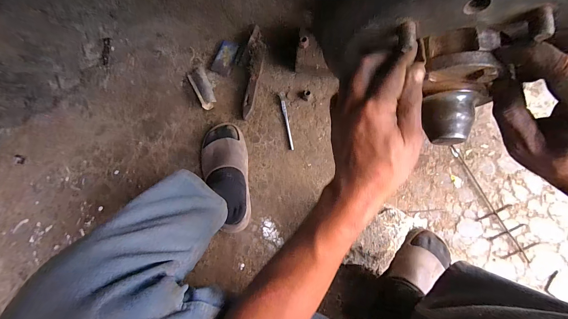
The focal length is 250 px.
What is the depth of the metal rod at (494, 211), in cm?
64.0
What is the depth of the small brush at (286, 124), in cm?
71.3
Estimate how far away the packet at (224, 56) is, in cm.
75.3
